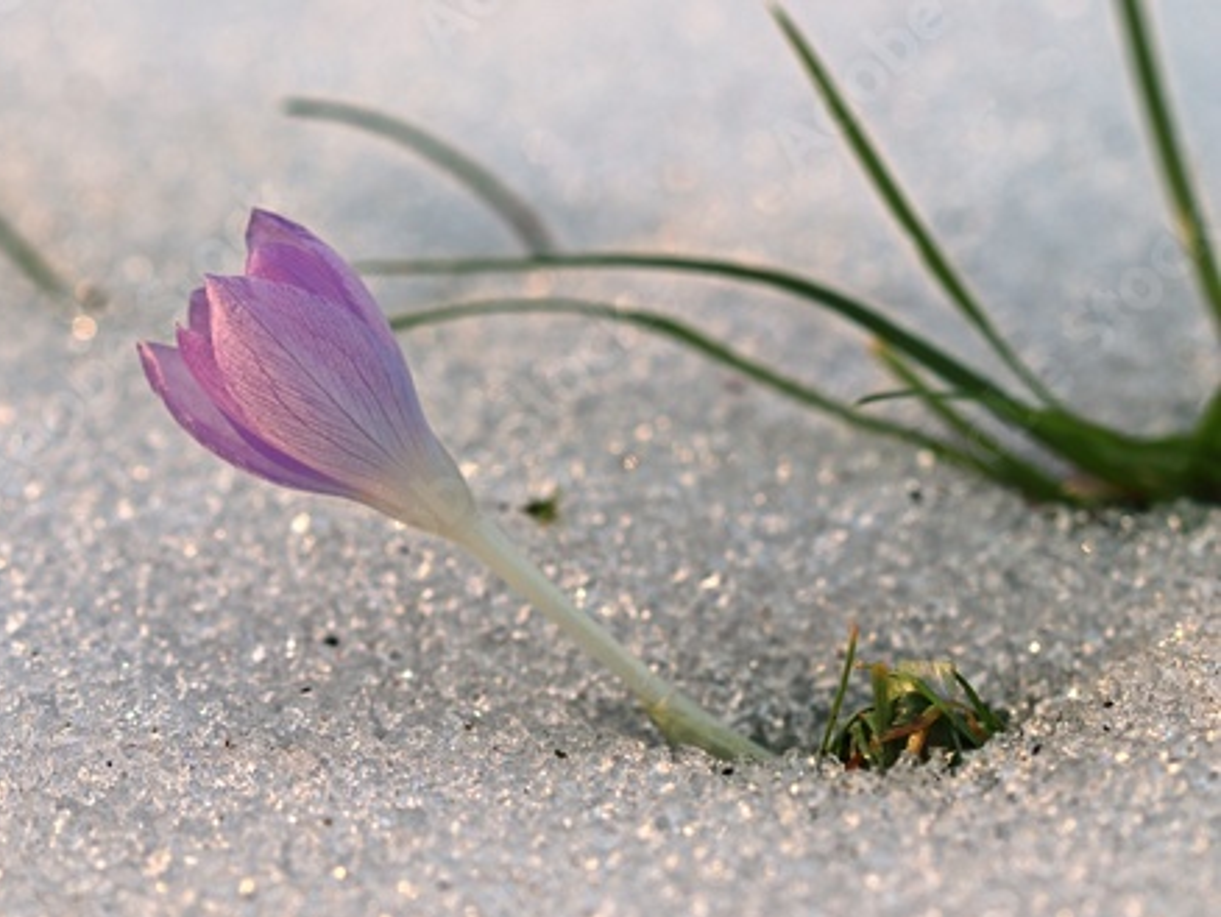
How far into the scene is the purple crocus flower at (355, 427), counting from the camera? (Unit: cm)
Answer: 29.3
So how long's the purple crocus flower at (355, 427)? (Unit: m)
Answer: 0.072
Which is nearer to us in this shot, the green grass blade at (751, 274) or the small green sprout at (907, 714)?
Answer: small green sprout
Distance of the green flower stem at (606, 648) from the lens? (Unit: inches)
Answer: 11.9
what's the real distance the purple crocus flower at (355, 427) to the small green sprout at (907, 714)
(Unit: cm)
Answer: 6.4
